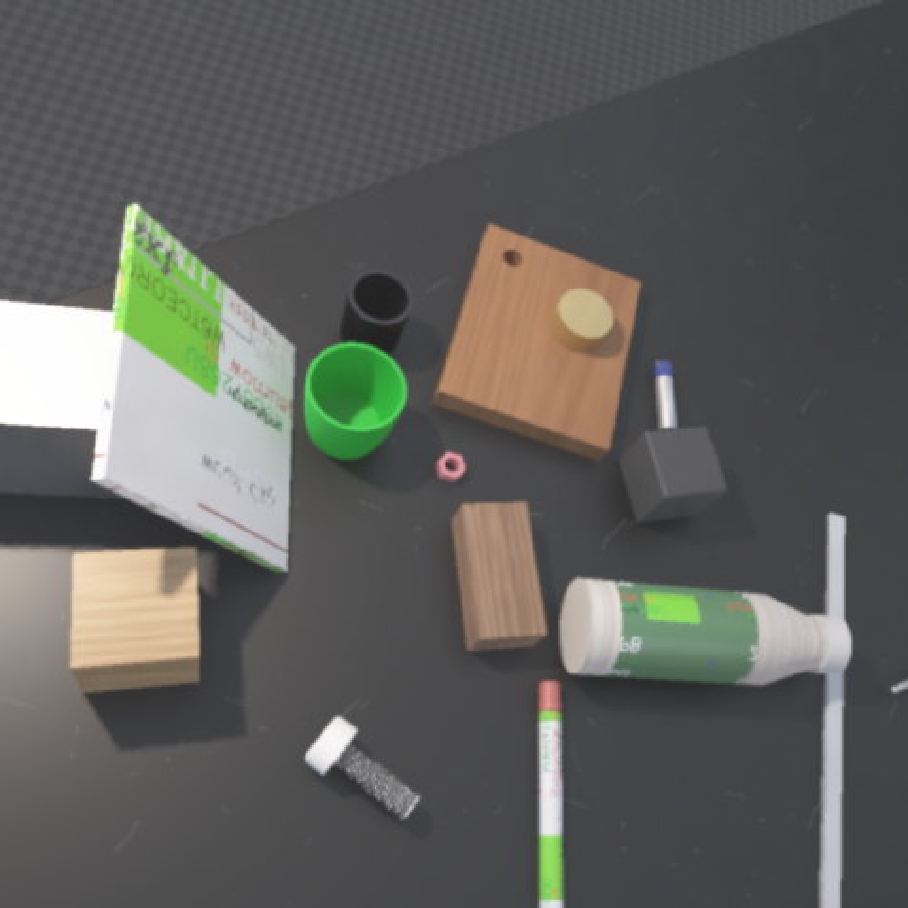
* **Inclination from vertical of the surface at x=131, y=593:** 90°
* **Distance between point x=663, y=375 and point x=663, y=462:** 0.079m
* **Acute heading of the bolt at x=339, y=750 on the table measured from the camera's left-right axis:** 36°
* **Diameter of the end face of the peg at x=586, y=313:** 0.032m
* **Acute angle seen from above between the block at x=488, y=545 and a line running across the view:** 83°
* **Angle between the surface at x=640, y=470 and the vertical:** 0°
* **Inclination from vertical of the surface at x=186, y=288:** 36°
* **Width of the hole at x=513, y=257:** 0.012m
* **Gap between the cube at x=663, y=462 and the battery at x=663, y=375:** 0.011m
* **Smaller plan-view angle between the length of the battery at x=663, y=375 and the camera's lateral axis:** 89°
